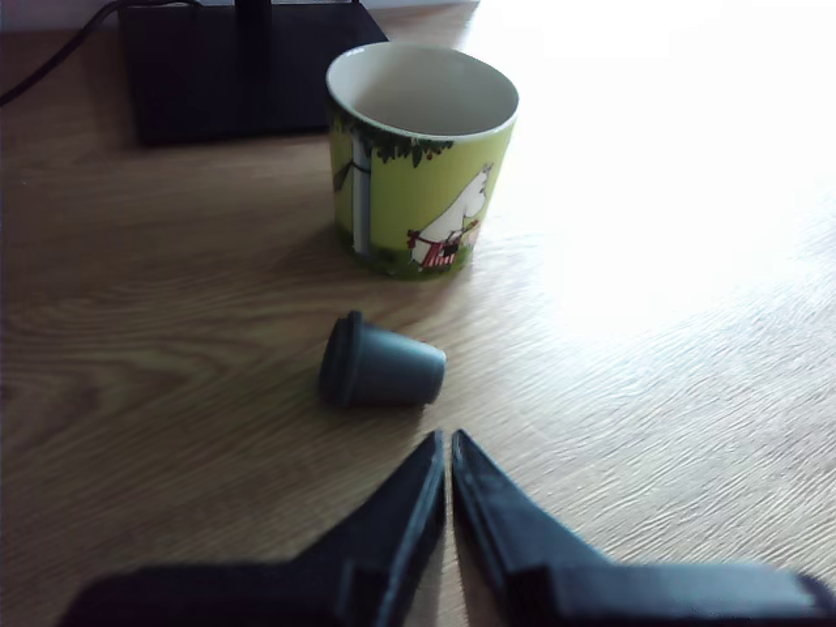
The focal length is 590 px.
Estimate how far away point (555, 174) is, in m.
0.359
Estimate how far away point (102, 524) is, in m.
0.188
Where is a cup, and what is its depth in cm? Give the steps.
Position in the image: (422, 116)
Edges: (422, 46), (422, 277)
Size in the image = 277 - 46 = 231 px
Actual size ≈ 10.7 cm
Depth = focal length * actual size / size in the image = 590 * 10.7 / 231 = 27.3 cm
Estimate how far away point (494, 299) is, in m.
0.278
